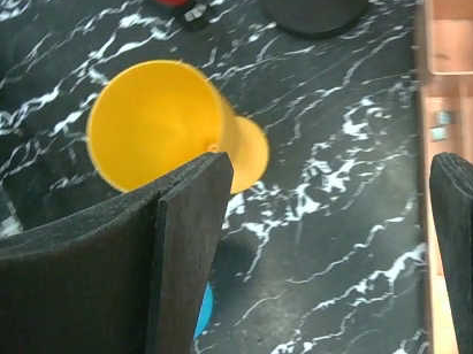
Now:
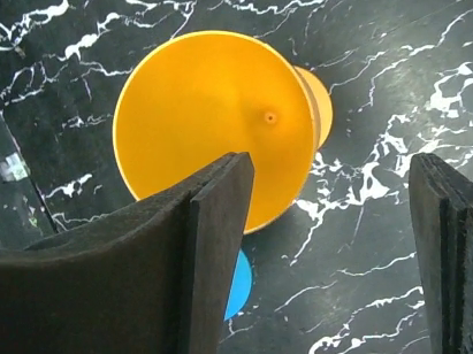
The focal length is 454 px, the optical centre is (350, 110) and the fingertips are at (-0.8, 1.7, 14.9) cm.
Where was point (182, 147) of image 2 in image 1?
[140, 174]
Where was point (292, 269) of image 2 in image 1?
[247, 284]
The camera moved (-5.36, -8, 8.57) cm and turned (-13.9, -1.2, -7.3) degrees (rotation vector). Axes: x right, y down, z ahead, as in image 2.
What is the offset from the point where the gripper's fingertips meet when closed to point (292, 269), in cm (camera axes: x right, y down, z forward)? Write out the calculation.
Same point in image 1: (247, 284)
Lens distortion: small
Corrected for the turn = (247, 284) rotated by (13.9, 1.2, 7.3) degrees = (249, 153)
Disparity in y = 153 - 269 = -116 px
Pixels from centre = 153 - 110 = 43 px
Depth = (focal length · move down - pixels from centre · move ahead) / disparity = (454 · (-8) - 43 · 8.57) / (-116) = (-3632 - 368.51) / (-116) = -4000.51 / (-116) = 34.5 cm
Right of the camera = (x - centre x) · depth / focal length = (292 - 350) · 34.5 / 454 = -4.4 cm
Down from the camera = (y - centre y) · depth / focal length = (269 - 110) · 34.5 / 454 = 12.1 cm
From the fingertips = (right, down, depth) - fingertips = (-4.4, 12.1, 34.5) - (-0.8, 1.7, 14.9) = (-3.6, 10.4, 19.6) cm
Would closing now pinch that exact spot? no
